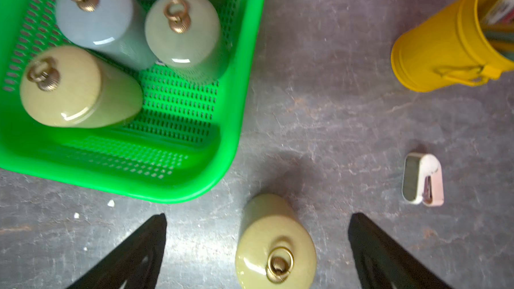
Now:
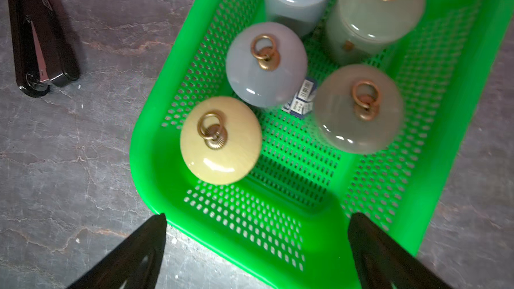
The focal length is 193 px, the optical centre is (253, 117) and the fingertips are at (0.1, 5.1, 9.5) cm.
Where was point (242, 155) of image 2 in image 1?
[80, 91]
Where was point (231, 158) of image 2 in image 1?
[69, 96]
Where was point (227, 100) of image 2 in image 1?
[60, 47]
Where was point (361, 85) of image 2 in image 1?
[171, 3]
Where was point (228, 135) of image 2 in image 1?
[61, 75]
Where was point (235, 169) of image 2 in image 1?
[76, 104]
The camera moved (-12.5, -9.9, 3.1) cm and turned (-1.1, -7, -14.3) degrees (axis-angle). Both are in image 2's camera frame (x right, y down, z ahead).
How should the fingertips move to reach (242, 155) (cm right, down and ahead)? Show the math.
Same point in image 1: (80, 91)
Lens distortion: small
Without the rotation = (80, 91) rotated by (1.1, 7, 14.3) degrees = (128, 54)
Disparity in x = 128 − 242 = -114 px
Pixels from centre = 128 − 253 = -125 px
Depth = (focal length × move right − pixels from centre × move ahead) ÷ disparity = (193 × (-12.5) − (-125) × 3.1) ÷ (-114) = (-2412.5 − (-387.5)) ÷ (-114) = -2025 ÷ (-114) = 17.8 cm
Right of the camera ≈ -1.0 cm
Down from the camera ≈ 3.3 cm
Offset = (right, down, depth) − fingertips = (-1.0, 3.3, 17.8) − (0.1, 5.1, 9.5) = (-1.1, -1.8, 8.3) cm
Between the fingers? no
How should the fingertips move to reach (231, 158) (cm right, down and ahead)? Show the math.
Same point in image 1: (69, 96)
Lens distortion: small
Without the rotation = (69, 96) rotated by (1.1, 7, 14.3) degrees = (119, 57)
Disparity in x = 119 − 231 = -112 px
Pixels from centre = 119 − 253 = -134 px
Depth = (focal length × move right − pixels from centre × move ahead) ÷ disparity = (193 × (-12.5) − (-134) × 3.1) ÷ (-112) = (-2412.5 − (-415.4)) ÷ (-112) = -1997.1 ÷ (-112) = 17.8 cm
Right of the camera ≈ -2.1 cm
Down from the camera ≈ 3.6 cm
Offset = (right, down, depth) − fingertips = (-2.1, 3.6, 17.8) − (0.1, 5.1, 9.5) = (-2.2, -1.5, 8.3) cm
Between the fingers? no
